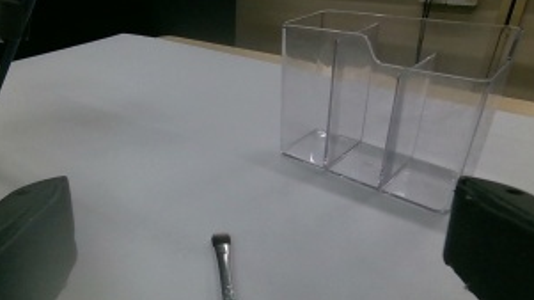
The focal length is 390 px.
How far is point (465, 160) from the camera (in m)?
0.210
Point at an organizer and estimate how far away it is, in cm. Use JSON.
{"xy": [394, 80], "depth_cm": 21.7}
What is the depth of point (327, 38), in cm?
23.6
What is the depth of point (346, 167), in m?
0.266
